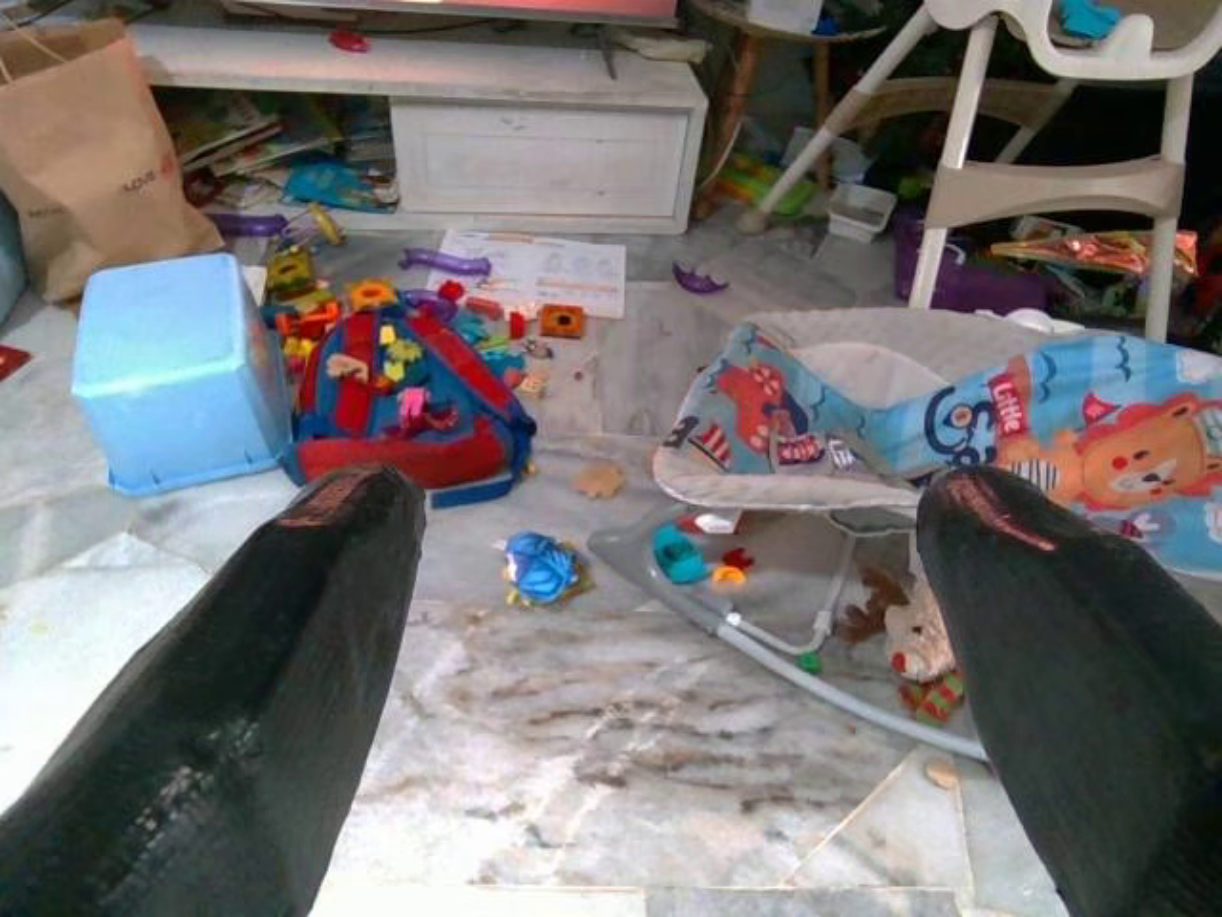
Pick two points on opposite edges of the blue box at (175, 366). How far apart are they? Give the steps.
Real span: about 31.7 cm
Endpoints: (154, 262), (199, 483)
Span in the image = sqrt((199 - 154)^2 + (483 - 262)^2) = 226 px
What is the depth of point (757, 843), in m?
0.772
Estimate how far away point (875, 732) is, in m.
0.857
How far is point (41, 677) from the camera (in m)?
0.840
